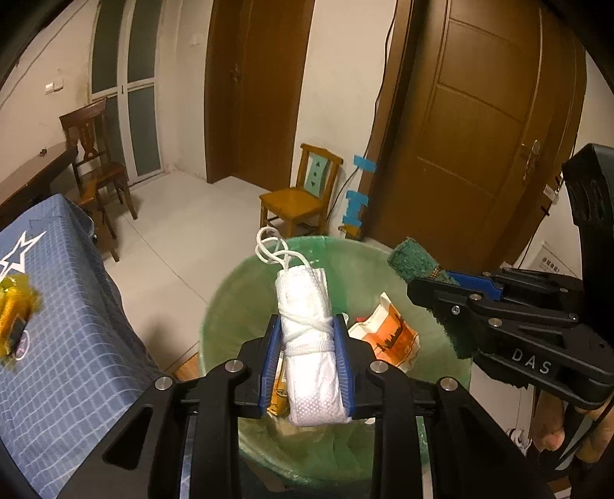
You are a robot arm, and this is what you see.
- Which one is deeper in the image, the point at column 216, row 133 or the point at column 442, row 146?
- the point at column 216, row 133
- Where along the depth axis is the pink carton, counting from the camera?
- This image doesn't seem to have a pink carton in it.
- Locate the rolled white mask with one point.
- column 307, row 334
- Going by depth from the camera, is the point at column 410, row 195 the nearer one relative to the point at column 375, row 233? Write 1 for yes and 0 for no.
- 1
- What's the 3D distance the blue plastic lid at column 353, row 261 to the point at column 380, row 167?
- I'd need a view that shows the blue plastic lid, and this one doesn't.
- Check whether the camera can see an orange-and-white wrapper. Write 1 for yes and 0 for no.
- 1
